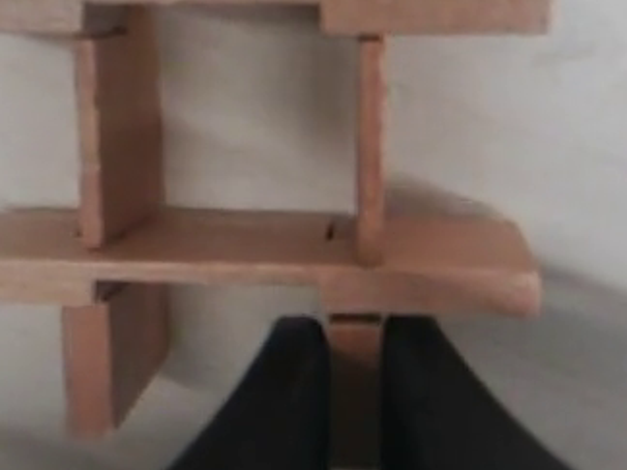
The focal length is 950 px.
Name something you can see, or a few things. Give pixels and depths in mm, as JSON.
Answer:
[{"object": "wooden lattice puzzle", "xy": [211, 124], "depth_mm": 134}]

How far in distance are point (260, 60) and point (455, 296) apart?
1.79 inches

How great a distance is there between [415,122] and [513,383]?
0.04 m

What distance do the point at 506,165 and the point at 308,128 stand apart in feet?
0.09

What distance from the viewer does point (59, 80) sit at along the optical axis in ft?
0.44

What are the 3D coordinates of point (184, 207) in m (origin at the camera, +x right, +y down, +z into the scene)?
(-0.018, -0.004, 0.136)

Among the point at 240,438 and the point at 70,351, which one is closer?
the point at 240,438

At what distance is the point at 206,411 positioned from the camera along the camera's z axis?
145mm

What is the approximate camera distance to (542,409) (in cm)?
14.1

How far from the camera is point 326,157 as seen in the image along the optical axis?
134 millimetres

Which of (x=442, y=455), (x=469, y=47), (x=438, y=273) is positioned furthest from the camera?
(x=469, y=47)

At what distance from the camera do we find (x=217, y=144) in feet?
0.44

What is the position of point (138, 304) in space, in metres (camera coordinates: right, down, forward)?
(-0.023, 0.009, 0.126)

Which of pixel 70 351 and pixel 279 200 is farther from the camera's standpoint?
pixel 279 200

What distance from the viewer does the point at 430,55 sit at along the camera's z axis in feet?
0.42

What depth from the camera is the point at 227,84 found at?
13.2cm

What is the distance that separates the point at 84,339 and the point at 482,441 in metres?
0.05

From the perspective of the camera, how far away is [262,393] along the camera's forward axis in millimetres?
96
